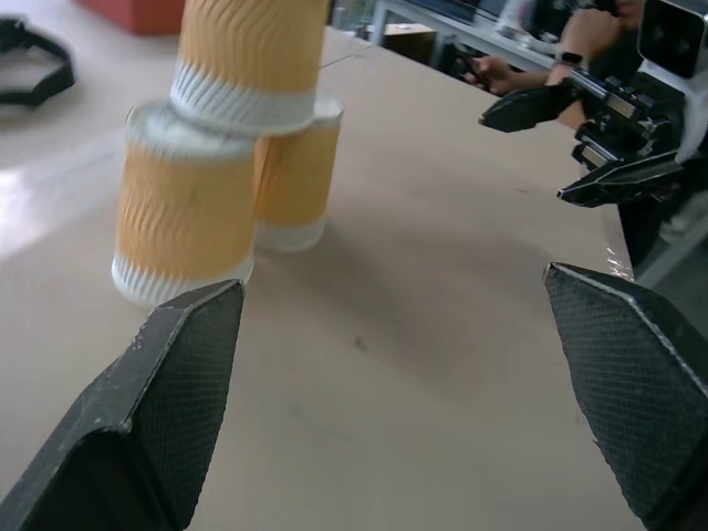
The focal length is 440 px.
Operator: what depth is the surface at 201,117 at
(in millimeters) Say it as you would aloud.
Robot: one hundred ninety-one millimetres
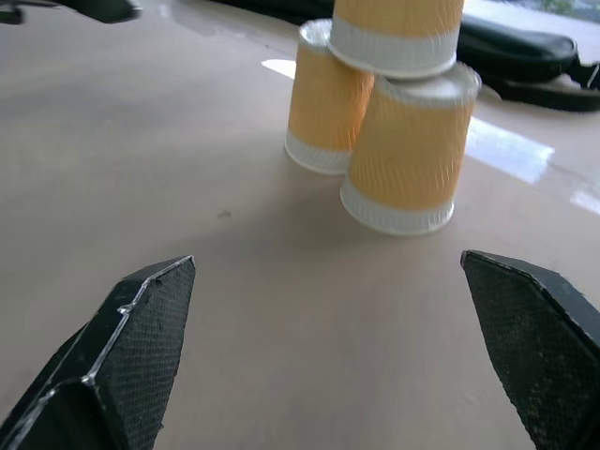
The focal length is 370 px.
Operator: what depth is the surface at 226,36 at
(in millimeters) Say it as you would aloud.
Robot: four hundred fifty-four millimetres
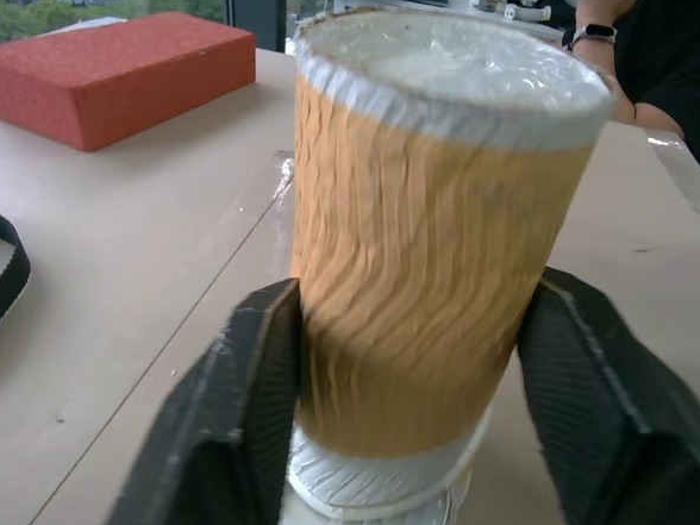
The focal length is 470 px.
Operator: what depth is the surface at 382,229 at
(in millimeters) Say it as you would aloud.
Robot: sixty-nine millimetres
